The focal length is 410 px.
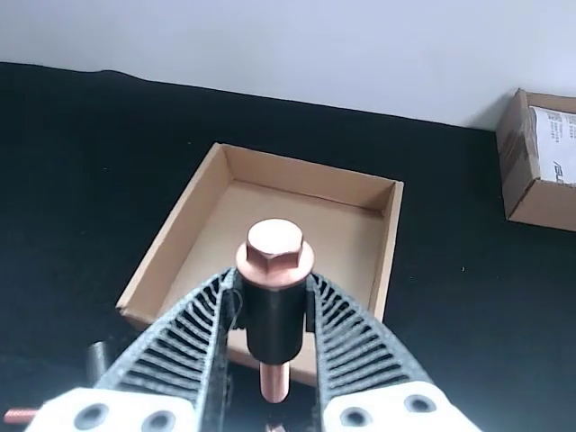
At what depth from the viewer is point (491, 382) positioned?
269 millimetres

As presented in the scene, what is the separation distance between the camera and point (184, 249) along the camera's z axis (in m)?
0.30

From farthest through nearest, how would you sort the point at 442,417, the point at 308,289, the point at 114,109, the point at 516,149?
the point at 114,109
the point at 516,149
the point at 308,289
the point at 442,417

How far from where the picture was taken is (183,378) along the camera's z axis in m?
0.09

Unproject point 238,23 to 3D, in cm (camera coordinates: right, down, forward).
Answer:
(-4.0, -17.0, 37.4)

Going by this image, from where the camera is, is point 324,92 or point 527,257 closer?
point 527,257

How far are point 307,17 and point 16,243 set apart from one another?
1.002ft

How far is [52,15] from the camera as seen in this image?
16.08 inches

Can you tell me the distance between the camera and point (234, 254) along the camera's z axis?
1.045ft

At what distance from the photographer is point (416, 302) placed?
0.994 ft

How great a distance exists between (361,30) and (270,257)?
0.31m

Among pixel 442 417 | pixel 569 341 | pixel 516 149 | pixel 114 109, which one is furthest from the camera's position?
pixel 114 109

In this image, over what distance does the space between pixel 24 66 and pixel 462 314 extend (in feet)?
1.73

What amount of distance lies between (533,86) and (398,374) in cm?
36.3

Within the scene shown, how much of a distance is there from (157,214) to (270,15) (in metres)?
0.20

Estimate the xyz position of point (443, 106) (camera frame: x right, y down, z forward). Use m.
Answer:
(0.154, -0.100, 0.396)

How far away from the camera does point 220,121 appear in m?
0.41

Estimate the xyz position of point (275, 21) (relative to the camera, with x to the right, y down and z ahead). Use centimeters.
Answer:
(-0.7, -16.8, 36.5)

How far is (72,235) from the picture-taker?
33.4 cm

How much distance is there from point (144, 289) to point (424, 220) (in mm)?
228

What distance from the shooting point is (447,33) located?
1.120ft

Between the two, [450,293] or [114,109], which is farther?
[114,109]

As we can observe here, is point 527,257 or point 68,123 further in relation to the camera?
point 68,123
